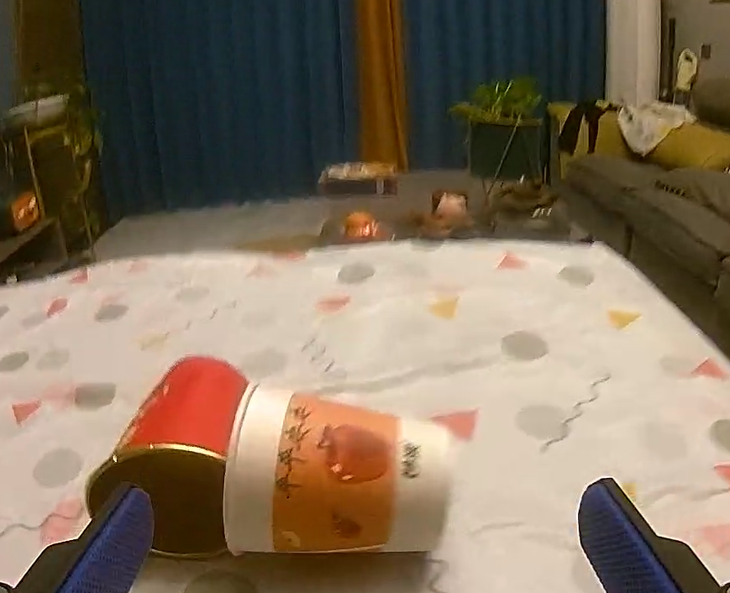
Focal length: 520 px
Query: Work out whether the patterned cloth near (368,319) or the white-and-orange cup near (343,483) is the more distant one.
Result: The patterned cloth sits farther back.
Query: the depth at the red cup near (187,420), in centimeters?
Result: The red cup near (187,420) sits about 19.6 cm away.
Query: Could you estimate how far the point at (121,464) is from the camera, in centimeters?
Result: It's 17.8 cm away.
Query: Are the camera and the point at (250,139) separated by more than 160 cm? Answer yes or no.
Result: Yes.
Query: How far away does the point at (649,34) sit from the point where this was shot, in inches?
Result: Roughly 97.9 in from the viewpoint.
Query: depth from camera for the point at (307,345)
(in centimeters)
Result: The point at (307,345) sits about 35.6 cm away.
